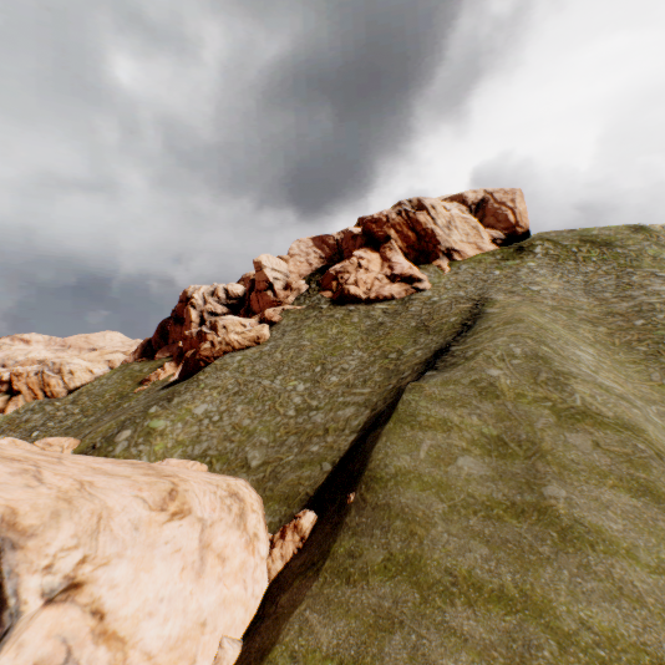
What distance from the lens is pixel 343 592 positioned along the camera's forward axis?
1125cm

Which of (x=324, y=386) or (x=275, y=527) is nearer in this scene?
(x=275, y=527)

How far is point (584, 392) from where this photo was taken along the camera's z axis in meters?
18.5

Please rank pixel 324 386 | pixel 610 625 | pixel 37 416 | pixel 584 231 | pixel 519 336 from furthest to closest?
pixel 584 231 > pixel 37 416 > pixel 324 386 > pixel 519 336 > pixel 610 625

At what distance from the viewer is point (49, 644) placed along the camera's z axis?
8217 mm

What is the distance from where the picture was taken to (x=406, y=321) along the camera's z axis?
42482 mm

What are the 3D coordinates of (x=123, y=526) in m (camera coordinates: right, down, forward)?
(-5.71, 5.27, 10.75)

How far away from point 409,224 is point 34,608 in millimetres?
56276

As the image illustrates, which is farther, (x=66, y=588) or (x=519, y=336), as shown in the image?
(x=519, y=336)

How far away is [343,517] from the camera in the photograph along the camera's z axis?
46.3 ft

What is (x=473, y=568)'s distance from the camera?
1092 cm

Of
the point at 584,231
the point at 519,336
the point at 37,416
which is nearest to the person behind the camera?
the point at 519,336

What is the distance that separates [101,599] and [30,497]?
3.02 metres

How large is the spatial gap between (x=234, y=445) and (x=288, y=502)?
10.0 m

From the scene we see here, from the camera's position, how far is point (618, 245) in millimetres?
50983

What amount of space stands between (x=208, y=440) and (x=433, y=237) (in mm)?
41724

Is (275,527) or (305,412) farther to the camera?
(305,412)

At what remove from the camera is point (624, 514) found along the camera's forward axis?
12592 mm

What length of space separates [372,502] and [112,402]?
47657 mm

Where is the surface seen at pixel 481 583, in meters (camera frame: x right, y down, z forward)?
(3.80, 6.43, 10.46)

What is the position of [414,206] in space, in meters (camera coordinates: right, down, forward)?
(11.87, -18.61, 58.69)

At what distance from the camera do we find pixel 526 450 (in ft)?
50.6

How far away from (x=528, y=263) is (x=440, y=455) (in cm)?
4256
